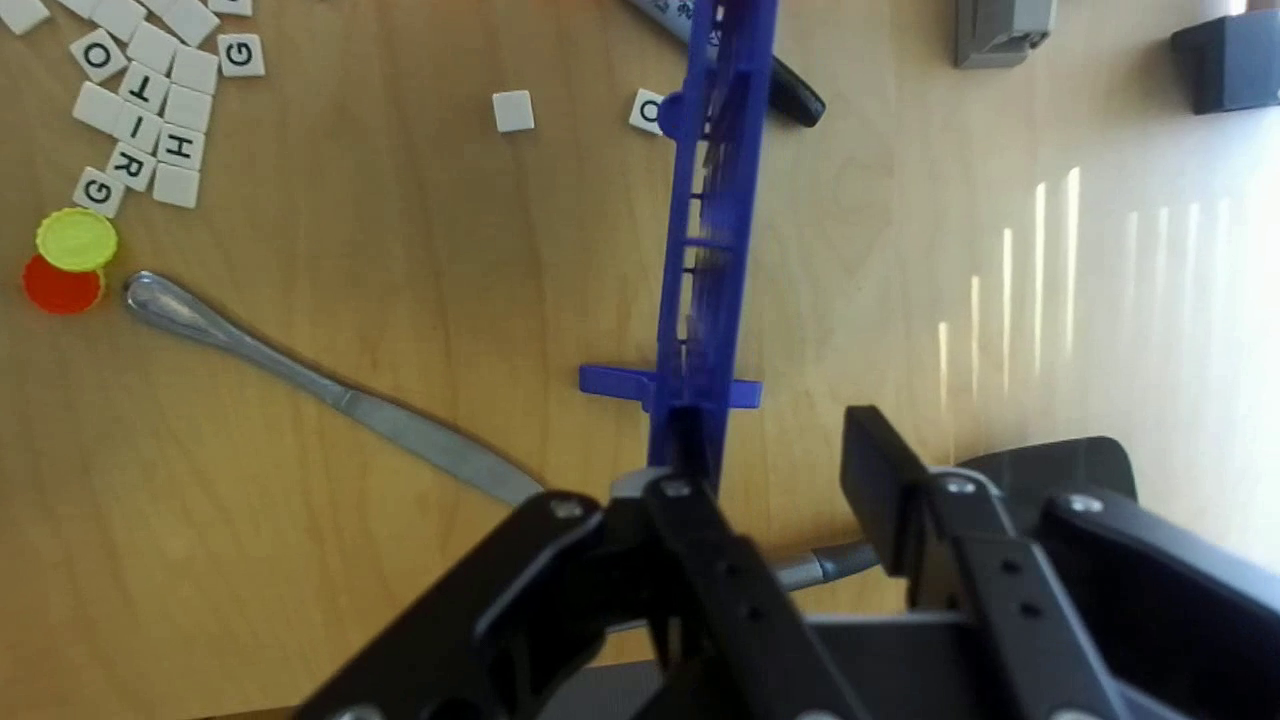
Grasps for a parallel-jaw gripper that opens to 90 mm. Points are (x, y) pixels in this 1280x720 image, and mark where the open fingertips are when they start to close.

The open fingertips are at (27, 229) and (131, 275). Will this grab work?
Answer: Yes

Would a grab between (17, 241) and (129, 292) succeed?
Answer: Yes

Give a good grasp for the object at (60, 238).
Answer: [[18, 239], [130, 289]]

